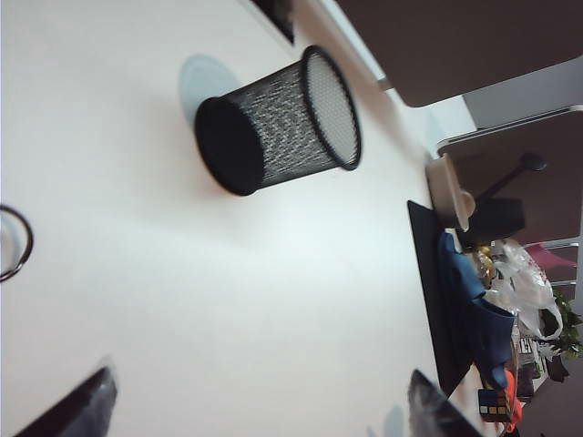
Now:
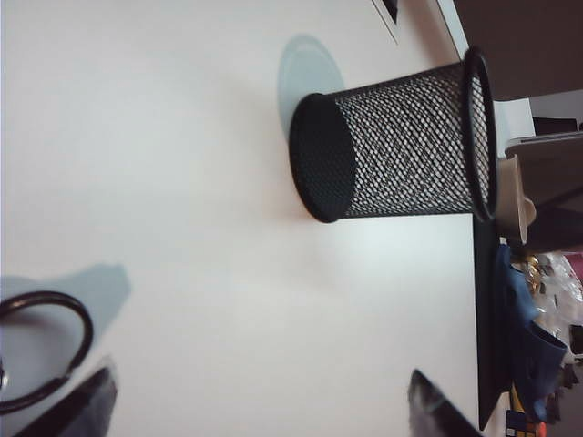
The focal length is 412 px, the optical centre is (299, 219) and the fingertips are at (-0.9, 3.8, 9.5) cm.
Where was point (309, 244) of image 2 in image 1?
[227, 213]
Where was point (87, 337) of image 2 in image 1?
[29, 242]
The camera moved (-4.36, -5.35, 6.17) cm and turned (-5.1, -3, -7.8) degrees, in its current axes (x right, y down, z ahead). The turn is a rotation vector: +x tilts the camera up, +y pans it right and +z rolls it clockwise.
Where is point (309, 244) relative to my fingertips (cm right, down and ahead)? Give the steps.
Same point in image 1: (227, 213)
Lens distortion: small
Corrected for the turn = (227, 213) rotated by (5.1, 3, 7.8) degrees = (253, 168)
Disparity in y = 168 - 244 = -76 px
Pixels from centre = 168 - 219 = -51 px
Depth = (focal length × move down - pixels from centre × move ahead) / disparity = (412 × (-5.35) - (-51) × 6.17) / (-76) = (-2204.2 - (-314.67)) / (-76) = -1889.53 / (-76) = 24.9 cm
Right of the camera = (x - centre x) × depth / focal length = (309 - 299) × 24.9 / 412 = 0.6 cm
Down from the camera = (y - centre y) × depth / focal length = (244 - 219) × 24.9 / 412 = 1.5 cm
From the fingertips = (right, down, depth) - fingertips = (0.6, 1.5, 24.9) - (-0.9, 3.8, 9.5) = (1.5, -2.3, 15.4) cm
Would the fingertips close on that exact spot? no
